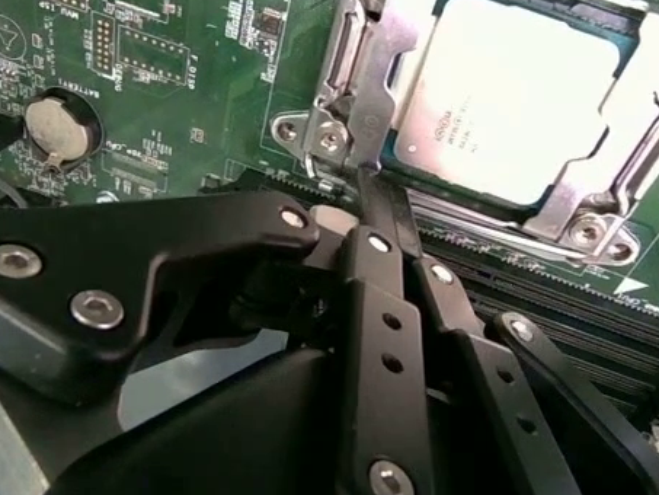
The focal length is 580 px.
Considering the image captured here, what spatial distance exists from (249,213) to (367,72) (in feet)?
0.163

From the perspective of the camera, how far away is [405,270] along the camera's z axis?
0.129 metres

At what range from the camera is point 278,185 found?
0.538 feet

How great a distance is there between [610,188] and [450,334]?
6.5 centimetres

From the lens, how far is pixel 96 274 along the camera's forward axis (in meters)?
0.078

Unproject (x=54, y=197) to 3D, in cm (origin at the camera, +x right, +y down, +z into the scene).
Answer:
(-9.2, -1.7, 19.3)

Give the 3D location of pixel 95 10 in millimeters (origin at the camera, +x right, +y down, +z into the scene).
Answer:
(-62, -62, 150)

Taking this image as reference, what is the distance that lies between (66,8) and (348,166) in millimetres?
86

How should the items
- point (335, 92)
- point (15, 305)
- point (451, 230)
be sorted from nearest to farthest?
point (15, 305), point (335, 92), point (451, 230)

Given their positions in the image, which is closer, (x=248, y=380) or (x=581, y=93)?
(x=248, y=380)

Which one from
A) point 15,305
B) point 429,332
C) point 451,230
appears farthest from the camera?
point 451,230

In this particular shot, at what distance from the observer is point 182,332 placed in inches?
4.07

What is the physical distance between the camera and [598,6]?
0.117 metres

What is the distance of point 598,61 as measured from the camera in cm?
12.0

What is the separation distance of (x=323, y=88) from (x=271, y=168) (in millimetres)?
32

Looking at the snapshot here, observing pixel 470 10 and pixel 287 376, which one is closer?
pixel 287 376

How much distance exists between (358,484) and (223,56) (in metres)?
0.118

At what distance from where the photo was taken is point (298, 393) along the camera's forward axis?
0.082m

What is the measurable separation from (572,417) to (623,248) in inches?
2.68

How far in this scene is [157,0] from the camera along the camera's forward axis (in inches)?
5.69

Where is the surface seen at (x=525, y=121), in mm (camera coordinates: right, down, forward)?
(45, -29, 132)

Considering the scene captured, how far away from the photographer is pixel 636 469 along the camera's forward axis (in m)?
0.093

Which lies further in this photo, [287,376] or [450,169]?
[450,169]
